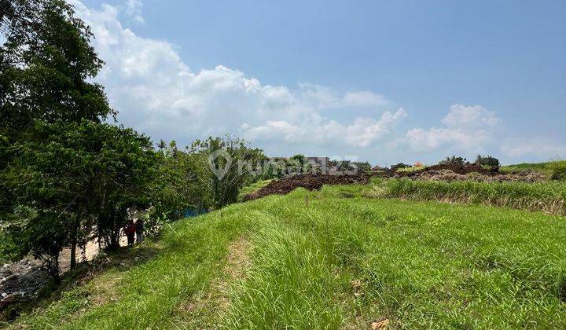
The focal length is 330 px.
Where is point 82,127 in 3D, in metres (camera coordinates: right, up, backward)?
(-4.84, 0.90, -8.02)

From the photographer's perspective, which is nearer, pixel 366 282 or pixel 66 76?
pixel 366 282

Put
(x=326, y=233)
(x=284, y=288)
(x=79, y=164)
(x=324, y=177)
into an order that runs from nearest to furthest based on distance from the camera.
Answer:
(x=284, y=288) → (x=326, y=233) → (x=79, y=164) → (x=324, y=177)

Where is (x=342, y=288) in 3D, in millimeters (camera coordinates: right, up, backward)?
(786, -1639, -4410)

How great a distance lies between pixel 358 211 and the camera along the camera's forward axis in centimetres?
873

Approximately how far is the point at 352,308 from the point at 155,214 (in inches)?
269

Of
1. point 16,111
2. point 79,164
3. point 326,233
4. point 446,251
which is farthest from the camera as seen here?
point 16,111

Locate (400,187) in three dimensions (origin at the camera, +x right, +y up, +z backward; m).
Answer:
(4.56, -0.87, -12.92)

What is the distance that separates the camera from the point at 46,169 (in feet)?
25.1

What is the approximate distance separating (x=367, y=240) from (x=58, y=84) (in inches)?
537

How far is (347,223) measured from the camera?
6316mm

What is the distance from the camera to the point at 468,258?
4.70 m

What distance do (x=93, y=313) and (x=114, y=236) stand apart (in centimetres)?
491

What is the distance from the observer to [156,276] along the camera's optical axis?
21.6 feet

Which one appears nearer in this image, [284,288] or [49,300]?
[284,288]

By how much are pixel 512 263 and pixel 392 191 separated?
8.95 metres

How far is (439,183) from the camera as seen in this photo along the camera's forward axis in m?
11.7

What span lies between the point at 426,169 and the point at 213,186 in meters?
11.2

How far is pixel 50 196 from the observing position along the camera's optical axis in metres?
7.14

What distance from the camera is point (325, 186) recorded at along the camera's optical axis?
53.4ft

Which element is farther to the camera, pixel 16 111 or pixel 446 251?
pixel 16 111

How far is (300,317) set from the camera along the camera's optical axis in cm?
352

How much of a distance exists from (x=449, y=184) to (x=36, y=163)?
1193cm
